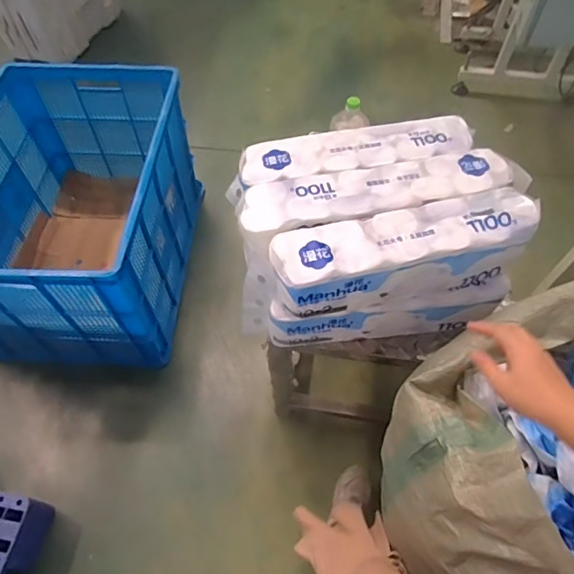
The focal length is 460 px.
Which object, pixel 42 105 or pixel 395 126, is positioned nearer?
pixel 395 126

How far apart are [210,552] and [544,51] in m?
2.271

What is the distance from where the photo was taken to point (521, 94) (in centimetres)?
200.7

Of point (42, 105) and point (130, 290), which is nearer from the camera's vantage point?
point (130, 290)

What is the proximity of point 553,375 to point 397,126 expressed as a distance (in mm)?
605

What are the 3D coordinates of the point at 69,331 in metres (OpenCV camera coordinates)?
(-0.600, 0.124, 1.272)

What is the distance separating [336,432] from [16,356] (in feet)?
3.252

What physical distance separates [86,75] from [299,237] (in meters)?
1.124

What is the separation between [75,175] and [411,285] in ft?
4.858

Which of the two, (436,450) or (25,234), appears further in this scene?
(25,234)

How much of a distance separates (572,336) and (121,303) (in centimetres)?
95.2

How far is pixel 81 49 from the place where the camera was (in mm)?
2341

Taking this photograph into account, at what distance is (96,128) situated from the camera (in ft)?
5.397

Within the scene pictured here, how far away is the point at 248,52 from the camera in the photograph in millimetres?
2643

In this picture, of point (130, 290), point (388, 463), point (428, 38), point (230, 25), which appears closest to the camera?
point (388, 463)

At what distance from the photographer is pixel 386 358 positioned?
916 millimetres

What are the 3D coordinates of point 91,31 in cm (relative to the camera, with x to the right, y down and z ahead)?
(-102.3, -133.6, 241.1)

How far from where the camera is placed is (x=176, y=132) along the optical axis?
1475 mm

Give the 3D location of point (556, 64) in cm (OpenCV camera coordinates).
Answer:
(115.8, -95.4, 197.8)

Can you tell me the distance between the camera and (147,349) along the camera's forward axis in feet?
4.305

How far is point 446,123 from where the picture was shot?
91.1 centimetres

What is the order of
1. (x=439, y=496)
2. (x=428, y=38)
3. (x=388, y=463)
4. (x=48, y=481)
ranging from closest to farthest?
(x=439, y=496)
(x=388, y=463)
(x=48, y=481)
(x=428, y=38)

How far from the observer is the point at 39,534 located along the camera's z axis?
3.680 ft
